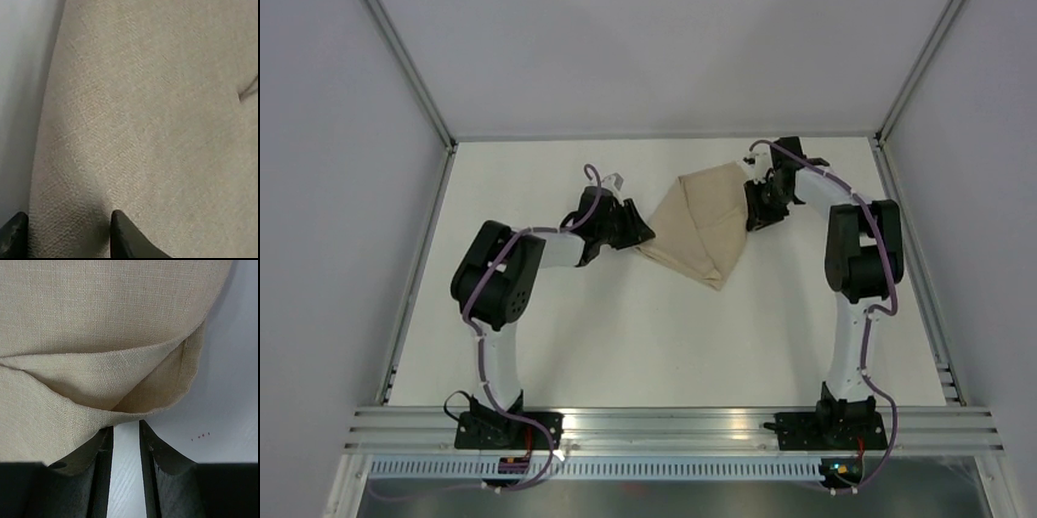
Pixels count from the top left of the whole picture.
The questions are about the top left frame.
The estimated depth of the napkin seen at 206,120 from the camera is 8 inches.
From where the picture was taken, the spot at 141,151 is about 7 inches away.
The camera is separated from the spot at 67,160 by 6 inches.
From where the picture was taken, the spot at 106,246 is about 6 inches away.
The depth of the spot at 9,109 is 6 inches.
